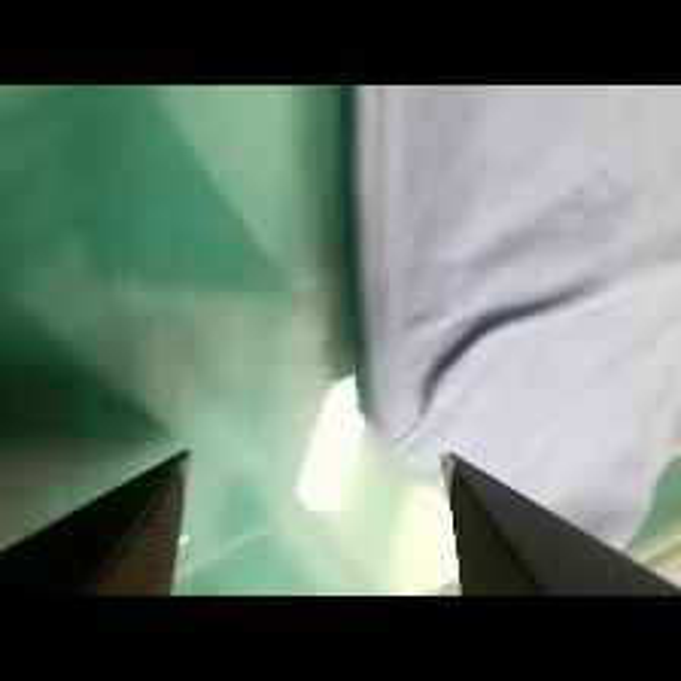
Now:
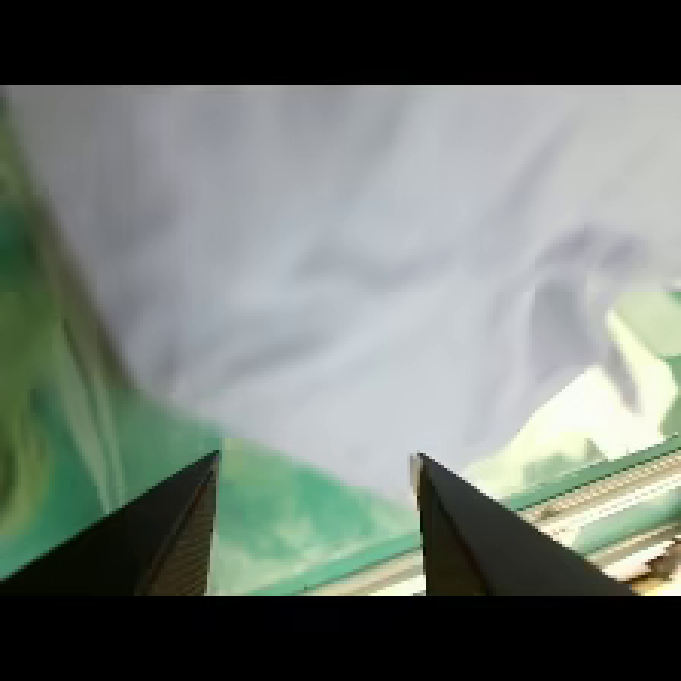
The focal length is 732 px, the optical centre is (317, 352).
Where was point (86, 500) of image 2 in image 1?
out of view
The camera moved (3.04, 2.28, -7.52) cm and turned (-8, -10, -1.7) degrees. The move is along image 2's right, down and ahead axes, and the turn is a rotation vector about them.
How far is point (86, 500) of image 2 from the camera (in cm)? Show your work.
In image 1: out of view, so can't triangulate
Depth ≈ 31.2 cm
